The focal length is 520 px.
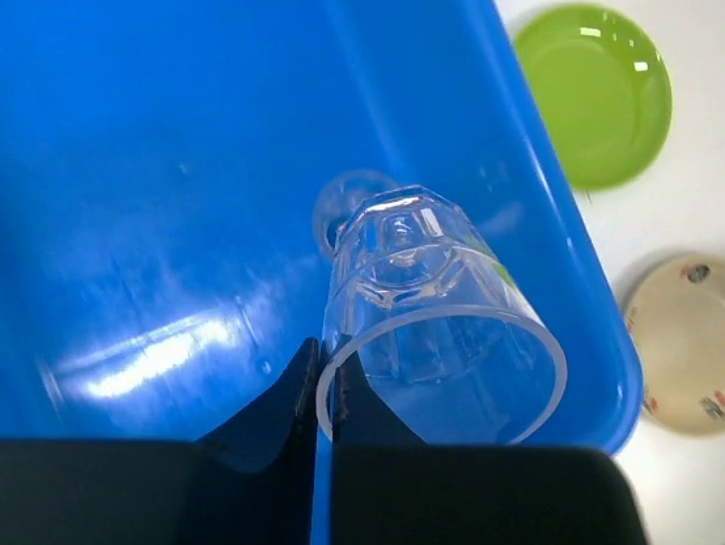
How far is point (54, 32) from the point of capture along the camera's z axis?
35.4 centimetres

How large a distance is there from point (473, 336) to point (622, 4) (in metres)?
0.41

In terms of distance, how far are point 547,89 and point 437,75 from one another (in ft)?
0.49

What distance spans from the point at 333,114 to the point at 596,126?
0.22 m

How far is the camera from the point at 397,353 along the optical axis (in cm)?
16.9

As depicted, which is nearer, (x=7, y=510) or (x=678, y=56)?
(x=7, y=510)

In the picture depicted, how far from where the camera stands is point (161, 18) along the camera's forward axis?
368 mm

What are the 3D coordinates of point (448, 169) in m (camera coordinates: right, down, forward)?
(0.056, -0.067, 0.342)

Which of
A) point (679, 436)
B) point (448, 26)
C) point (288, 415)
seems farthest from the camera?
point (679, 436)

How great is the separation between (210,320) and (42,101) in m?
0.19

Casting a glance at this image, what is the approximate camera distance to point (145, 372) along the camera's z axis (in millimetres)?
357

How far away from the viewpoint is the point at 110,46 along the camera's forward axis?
0.36 meters

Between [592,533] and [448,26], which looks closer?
[592,533]

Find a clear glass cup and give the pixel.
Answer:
(436, 326)

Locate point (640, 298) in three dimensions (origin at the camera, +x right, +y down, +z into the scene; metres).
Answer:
(0.227, 0.021, 0.422)

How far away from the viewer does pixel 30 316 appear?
0.34 m

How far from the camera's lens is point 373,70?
1.247 feet

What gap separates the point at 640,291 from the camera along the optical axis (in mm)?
421
